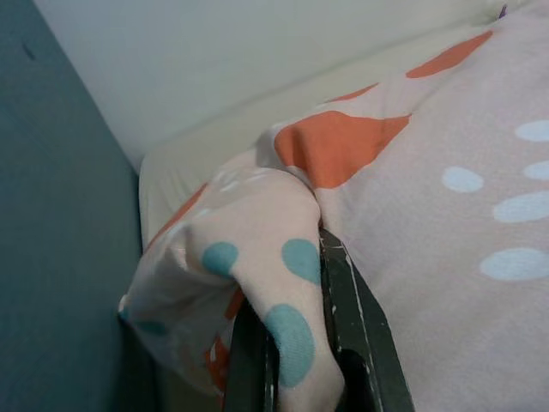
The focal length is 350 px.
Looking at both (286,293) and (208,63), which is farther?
(208,63)

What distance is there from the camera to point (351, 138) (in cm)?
11.9

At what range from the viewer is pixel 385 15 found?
935 millimetres

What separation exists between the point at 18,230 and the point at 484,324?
34.1 centimetres

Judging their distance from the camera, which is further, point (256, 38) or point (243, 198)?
point (256, 38)

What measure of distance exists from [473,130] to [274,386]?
0.104 m

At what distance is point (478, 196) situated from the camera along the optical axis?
0.332ft

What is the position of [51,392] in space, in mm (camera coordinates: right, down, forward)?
(-168, 138, 260)

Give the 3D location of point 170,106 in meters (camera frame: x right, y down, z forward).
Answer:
(-0.264, -0.245, 0.861)

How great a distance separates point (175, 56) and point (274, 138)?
2.642 ft

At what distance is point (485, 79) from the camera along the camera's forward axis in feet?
0.445

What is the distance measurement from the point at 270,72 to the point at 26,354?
80.9 centimetres

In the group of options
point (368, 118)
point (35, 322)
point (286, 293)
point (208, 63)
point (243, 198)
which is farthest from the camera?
point (208, 63)

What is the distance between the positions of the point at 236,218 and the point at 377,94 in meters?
0.088

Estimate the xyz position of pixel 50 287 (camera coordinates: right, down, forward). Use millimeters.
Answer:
(-198, 71, 305)

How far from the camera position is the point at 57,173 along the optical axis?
39.6cm

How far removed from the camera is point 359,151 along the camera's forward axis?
0.117 m

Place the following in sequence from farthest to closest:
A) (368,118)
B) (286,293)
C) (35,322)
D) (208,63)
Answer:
(208,63)
(35,322)
(368,118)
(286,293)

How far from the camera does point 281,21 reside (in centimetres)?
85.6

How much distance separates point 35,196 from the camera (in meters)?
0.336

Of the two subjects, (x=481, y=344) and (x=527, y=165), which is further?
(x=527, y=165)

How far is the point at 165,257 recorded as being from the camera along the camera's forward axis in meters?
0.095
